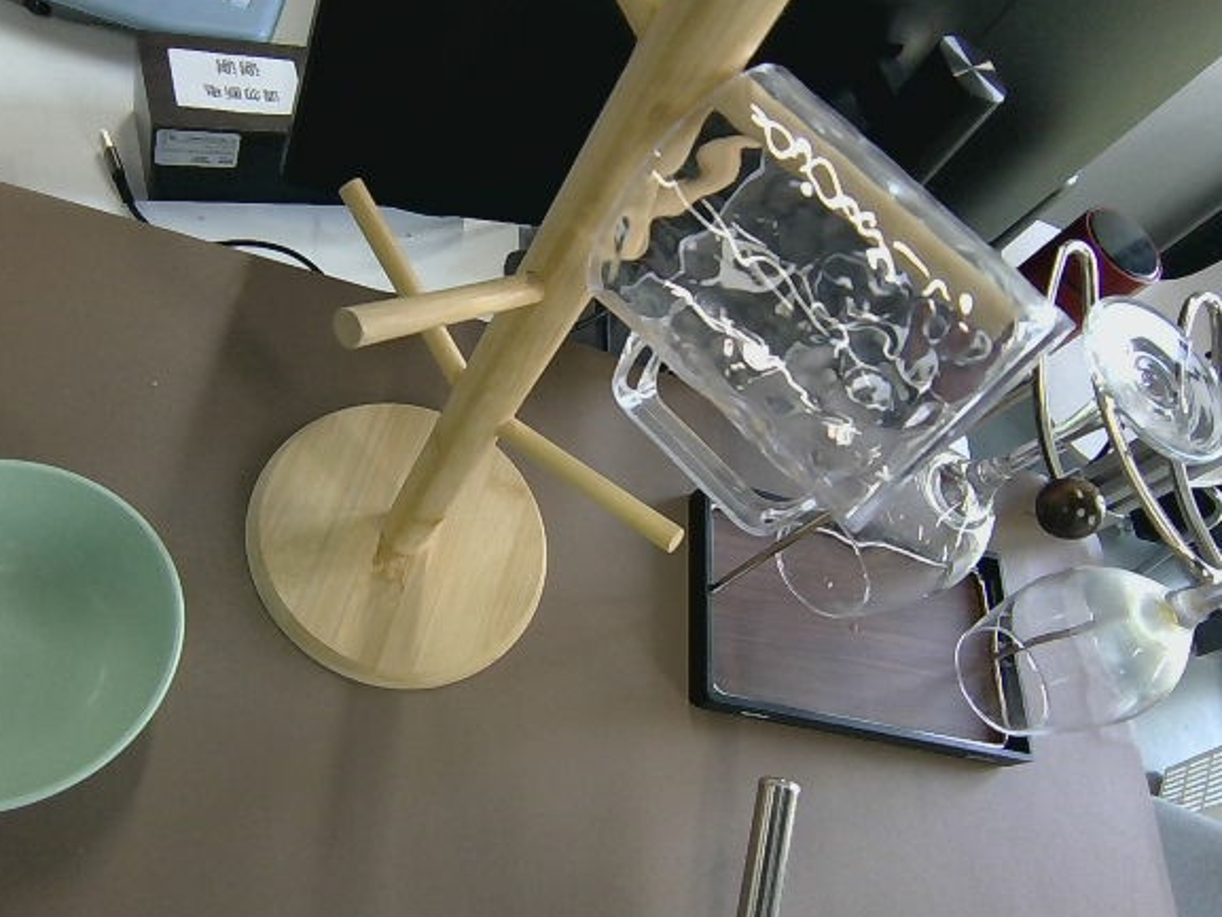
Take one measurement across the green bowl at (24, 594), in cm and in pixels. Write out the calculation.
True span ≈ 13.0 cm
Opposite edges: (25, 462), (25, 803)
Apparent span = 803 - 462 = 341 px
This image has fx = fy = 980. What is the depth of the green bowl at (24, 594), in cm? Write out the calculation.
Distance from the camera = focal length × true span / apparent span = 980 × 13.0 / 341 = 37.4 cm
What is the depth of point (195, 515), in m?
0.46
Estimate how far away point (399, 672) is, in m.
0.45
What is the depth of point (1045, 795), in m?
0.57
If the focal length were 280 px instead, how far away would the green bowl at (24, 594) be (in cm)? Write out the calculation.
Distance from the camera = focal length × true span / apparent span = 280 × 13.0 / 341 = 10.7 cm
